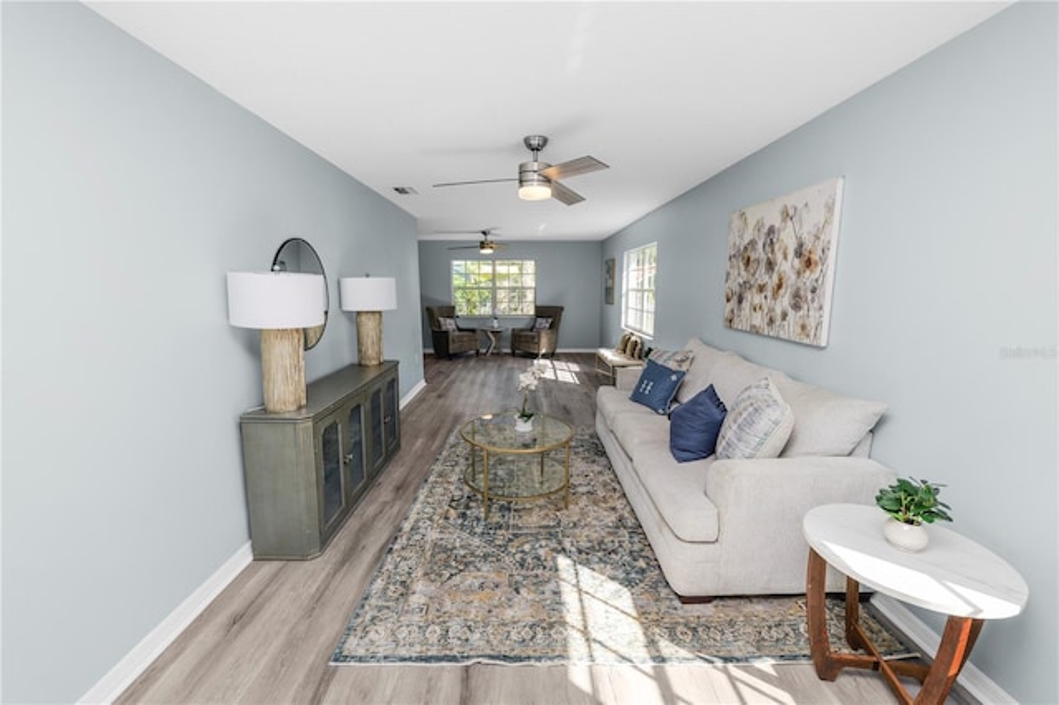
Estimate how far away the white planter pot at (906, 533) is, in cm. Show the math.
Edges: (882, 530), (929, 542)
Actual size ≈ 15.0 cm
Apparent size = √((929 - 882)² + (542 - 530)²) = 49 px
Focal length ≈ 450 px
Depth = focal length · actual size / apparent size = 450 · 15.0 / 49 = 137.8 cm
